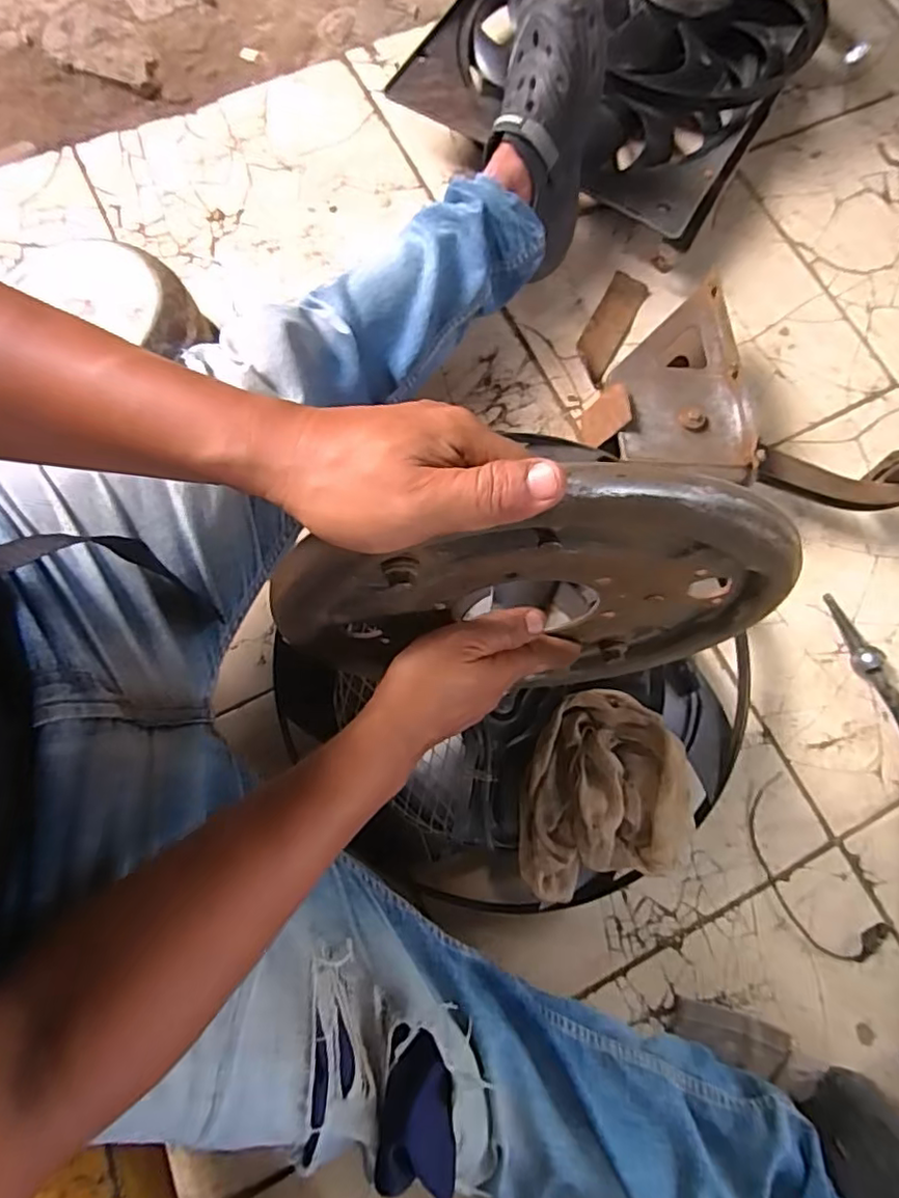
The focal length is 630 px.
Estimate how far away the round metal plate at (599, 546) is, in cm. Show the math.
Edge pixels: (288, 643), (790, 519)
True size ≈ 30.8 cm
Size in the image = √((790 - 288)² + (643 - 519)²) = 517 px
Distance from the camera = focal length × true size / size in the image = 630 × 30.8 / 517 = 37.5 cm
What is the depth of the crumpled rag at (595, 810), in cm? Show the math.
Edge pixels: (570, 693), (570, 899)
True size ≈ 18.3 cm
Size in the image = 899 - 693 = 206 px
Distance from the camera = focal length × true size / size in the image = 630 × 18.3 / 206 = 56.0 cm
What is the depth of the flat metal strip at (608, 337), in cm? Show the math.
Edge pixels: (641, 281), (589, 379)
True size ≈ 14.5 cm
Size in the image = √((641 - 589)² + (379 - 281)²) = 111 px
Distance from the camera = focal length × true size / size in the image = 630 × 14.5 / 111 = 82.3 cm
